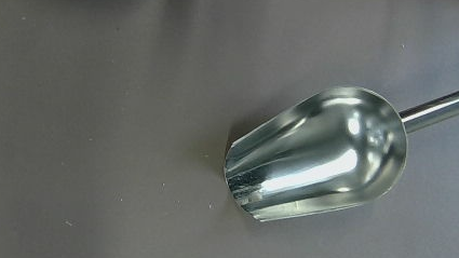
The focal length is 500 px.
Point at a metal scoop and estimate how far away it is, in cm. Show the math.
Location: (332, 152)
Opposite edges: (346, 87), (394, 182)
Apparent size = sqrt((394 - 346)^2 + (182 - 87)^2) = 106 px
Physical size: about 8.8 cm
Distance from the camera = focal length * physical size / apparent size = 500 * 8.8 / 106 = 41.5 cm
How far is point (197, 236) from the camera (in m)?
0.425
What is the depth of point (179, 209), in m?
0.424
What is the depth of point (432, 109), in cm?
40.6
